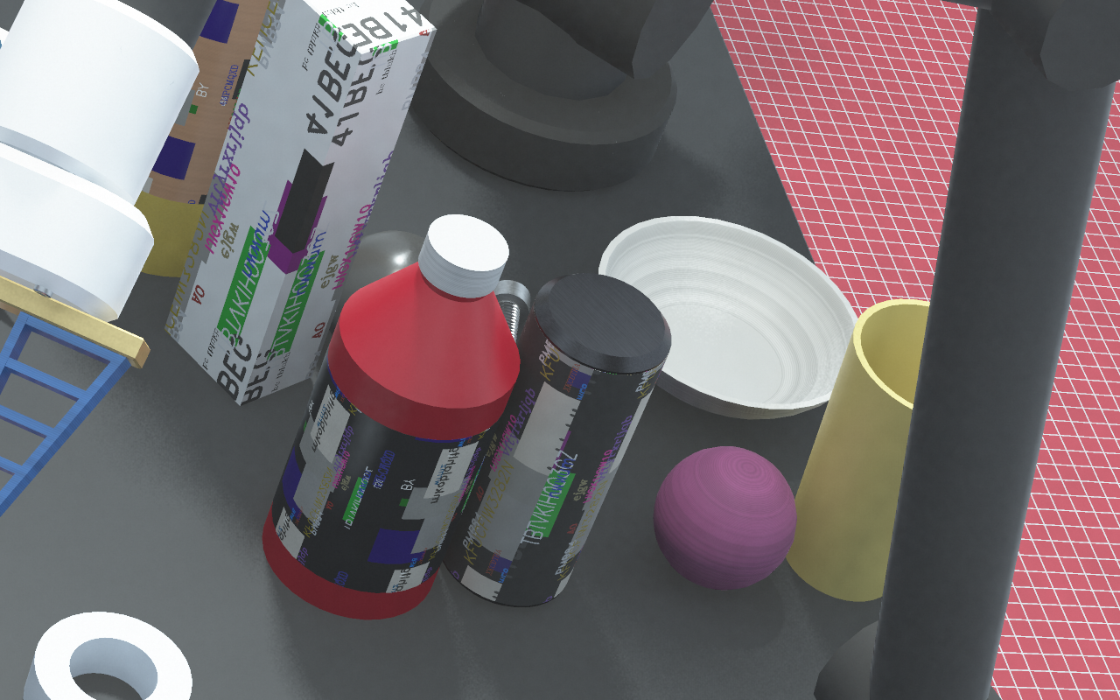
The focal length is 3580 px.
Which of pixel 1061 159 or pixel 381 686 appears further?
pixel 381 686

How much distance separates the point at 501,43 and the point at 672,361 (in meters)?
0.167

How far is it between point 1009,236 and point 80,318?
26.7cm

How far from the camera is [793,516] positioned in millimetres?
1404

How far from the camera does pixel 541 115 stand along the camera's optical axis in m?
1.564

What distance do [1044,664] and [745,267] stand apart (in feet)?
3.947

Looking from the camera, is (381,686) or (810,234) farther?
(810,234)

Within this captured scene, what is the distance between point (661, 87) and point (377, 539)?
0.359m

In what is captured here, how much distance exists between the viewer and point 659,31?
1.543 metres

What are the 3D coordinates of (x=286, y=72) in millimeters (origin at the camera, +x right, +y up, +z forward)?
(-102, 104, 1337)

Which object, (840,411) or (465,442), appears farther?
(840,411)

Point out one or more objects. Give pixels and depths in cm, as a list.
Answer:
- bottle [396, 429]: 128.9 cm
- box [296, 187]: 135.4 cm

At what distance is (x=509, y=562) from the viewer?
4.464 feet

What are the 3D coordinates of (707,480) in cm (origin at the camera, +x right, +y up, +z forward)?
(5.7, -5.1, 139.3)

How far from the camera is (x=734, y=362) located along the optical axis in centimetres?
152.9

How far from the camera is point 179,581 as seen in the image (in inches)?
52.66

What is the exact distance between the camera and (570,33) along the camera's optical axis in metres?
1.552

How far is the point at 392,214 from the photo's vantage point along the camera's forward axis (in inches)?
60.55
